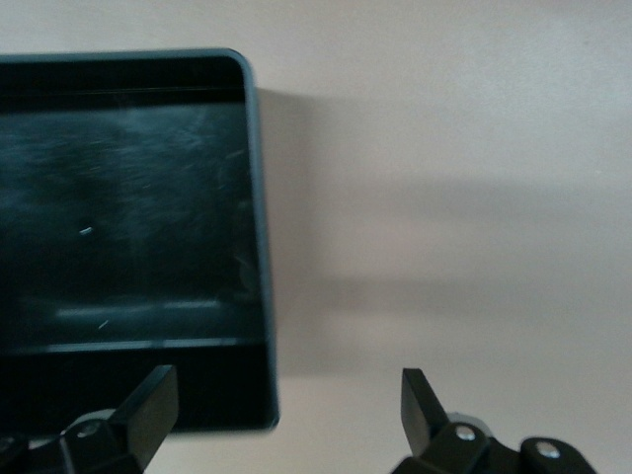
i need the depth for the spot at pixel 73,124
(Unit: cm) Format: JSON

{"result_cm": 29.0}

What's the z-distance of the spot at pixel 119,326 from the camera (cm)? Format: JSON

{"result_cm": 33.9}

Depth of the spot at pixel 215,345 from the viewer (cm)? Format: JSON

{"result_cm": 34.5}

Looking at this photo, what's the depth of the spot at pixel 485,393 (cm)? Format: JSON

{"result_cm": 37.3}

